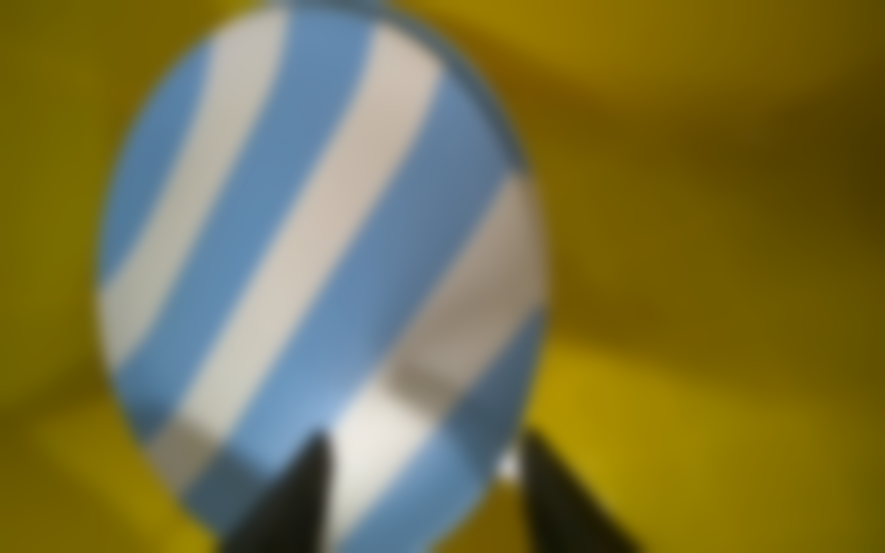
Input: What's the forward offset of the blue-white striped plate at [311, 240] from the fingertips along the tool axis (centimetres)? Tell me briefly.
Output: Looks like 5.1 cm.
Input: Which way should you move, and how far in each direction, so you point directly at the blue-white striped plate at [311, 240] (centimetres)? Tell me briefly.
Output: Correction is 4.2 cm to the left and 4.3 cm up.
